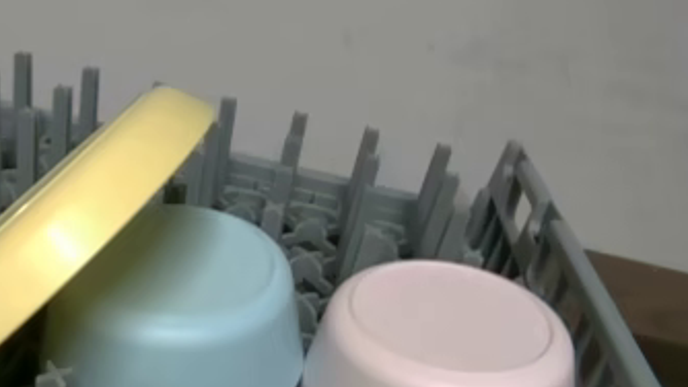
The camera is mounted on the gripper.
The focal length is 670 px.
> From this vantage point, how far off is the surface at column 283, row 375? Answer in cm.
27.0 centimetres from the camera.
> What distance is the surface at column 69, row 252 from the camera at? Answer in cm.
Its depth is about 17.8 centimetres.
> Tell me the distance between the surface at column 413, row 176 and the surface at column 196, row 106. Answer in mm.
approx 390 millimetres
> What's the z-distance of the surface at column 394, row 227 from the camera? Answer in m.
Maybe 0.544 metres.
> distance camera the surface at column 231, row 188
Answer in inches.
Around 21.1 inches.
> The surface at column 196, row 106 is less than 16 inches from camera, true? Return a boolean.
true
